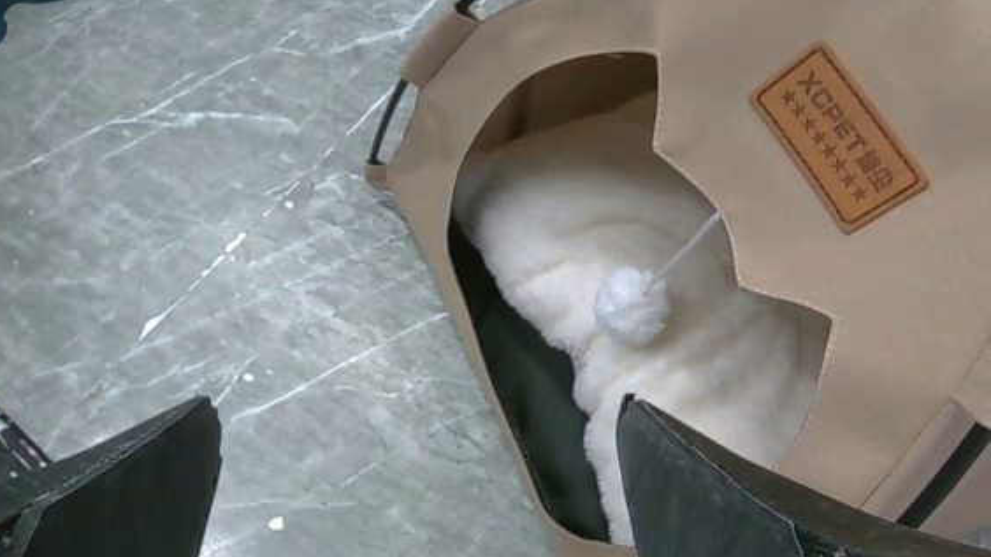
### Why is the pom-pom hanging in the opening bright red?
It isn't red; it's white.

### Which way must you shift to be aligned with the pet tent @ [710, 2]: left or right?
right

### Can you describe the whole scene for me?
A tan fabric pet house with a leather-look label sits on a grey-green floor with white marble-like veins. Through its opening you can see fluffy cream-white material, with a small white pom-pom hanging on a string in front of it. Two dark gripper jaws reach in from the bottom of the view.

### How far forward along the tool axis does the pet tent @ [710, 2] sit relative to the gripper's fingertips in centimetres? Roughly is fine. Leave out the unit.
18

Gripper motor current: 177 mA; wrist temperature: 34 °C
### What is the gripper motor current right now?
The gripper motor current is 177 mA.

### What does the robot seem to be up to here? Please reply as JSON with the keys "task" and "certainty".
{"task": "reaching toward the opening of a fabric pet house, perhaps to handle the fluffy cushion or something inside", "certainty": "low"}

